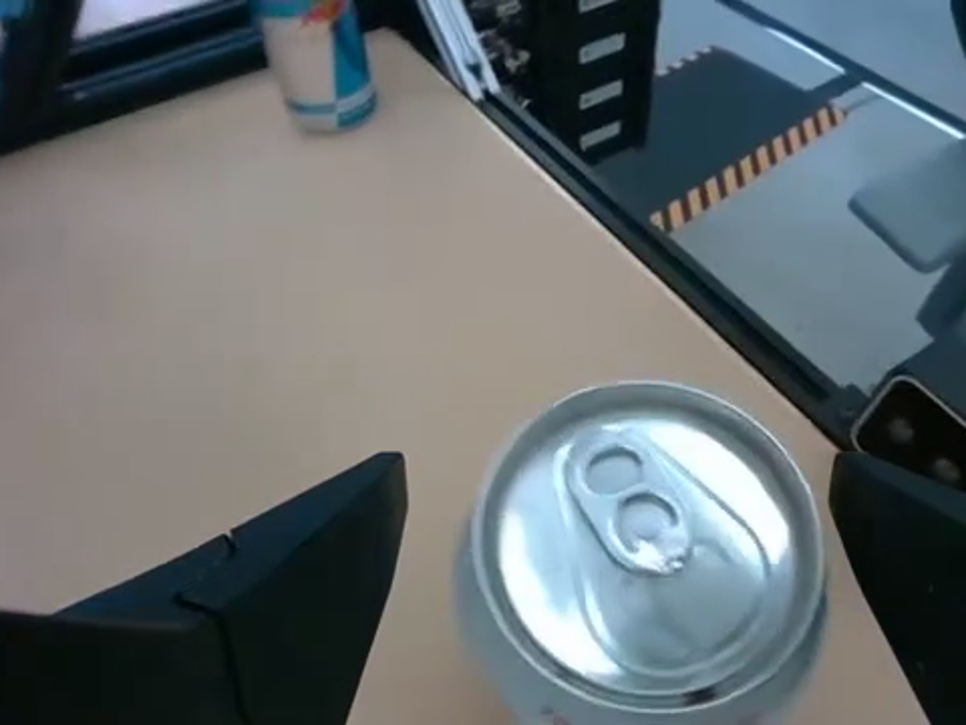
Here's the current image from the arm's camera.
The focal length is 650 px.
The approach-axis offset between the TCP and the can at (x=314, y=41) is 11.1 inches.
The gripper's vertical error to the can at (x=314, y=41), expressed in its own frame, is 4.0 inches up.
From the hand's current position, the can at (x=314, y=41) is to the left.
